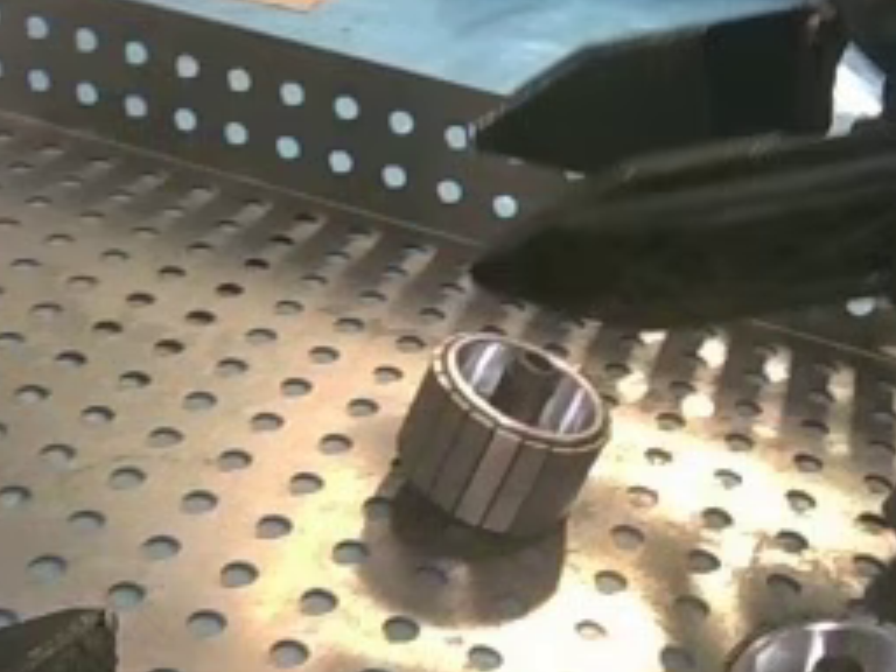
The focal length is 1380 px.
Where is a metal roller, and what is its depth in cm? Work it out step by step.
Pixel: (502, 439)
Opposite edges: (466, 523), (538, 352)
Size in the image = √((538 - 466)² + (523 - 352)²) = 186 px
Real size ≈ 3.6 cm
Depth = focal length × real size / size in the image = 1380 × 3.6 / 186 = 26.7 cm
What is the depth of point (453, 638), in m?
0.23
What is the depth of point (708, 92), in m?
0.27
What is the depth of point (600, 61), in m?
0.27
